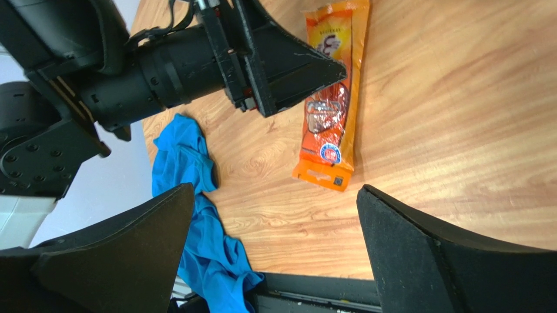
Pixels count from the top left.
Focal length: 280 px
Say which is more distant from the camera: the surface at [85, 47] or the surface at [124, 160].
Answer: surface at [124, 160]
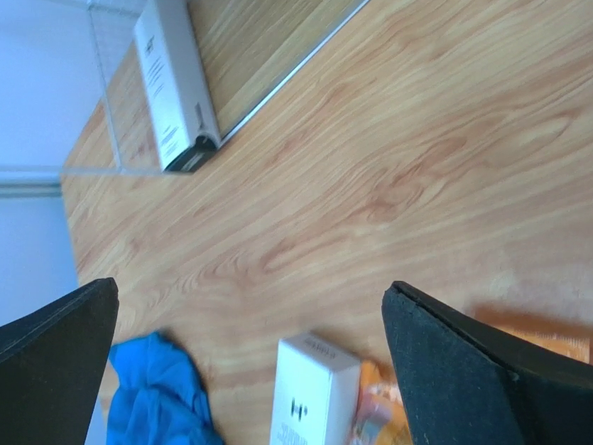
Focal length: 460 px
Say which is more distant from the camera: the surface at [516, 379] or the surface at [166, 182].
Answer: surface at [166, 182]
